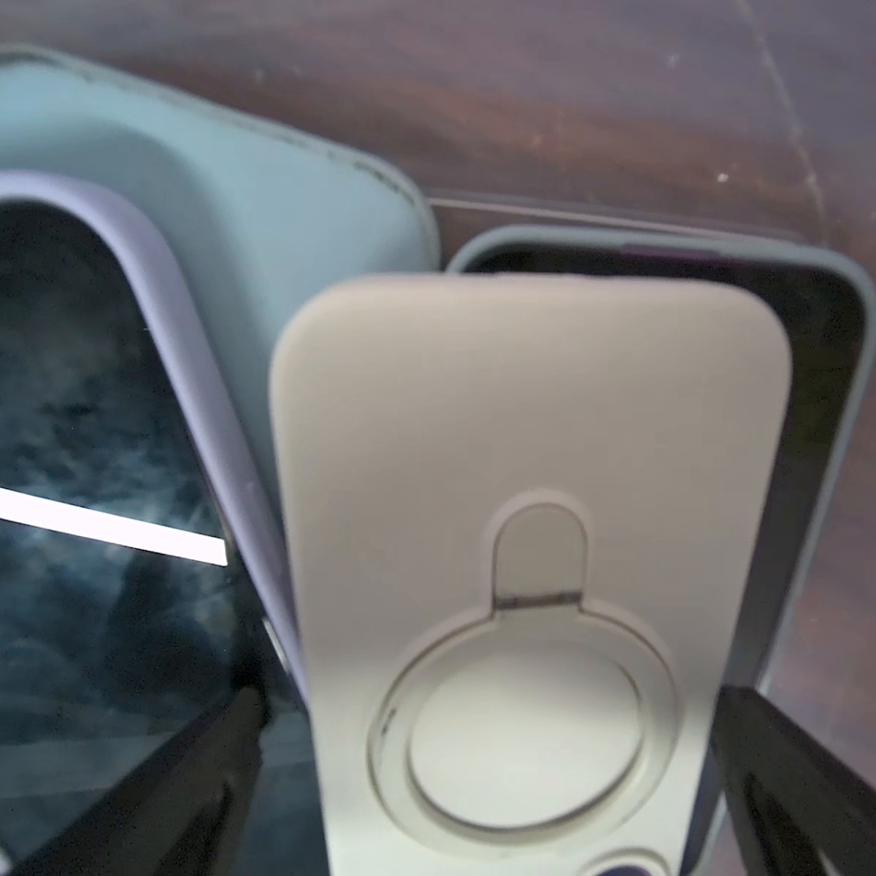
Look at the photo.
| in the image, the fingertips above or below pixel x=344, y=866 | Above |
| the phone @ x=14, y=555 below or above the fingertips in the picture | Above |
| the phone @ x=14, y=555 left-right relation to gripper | Left |
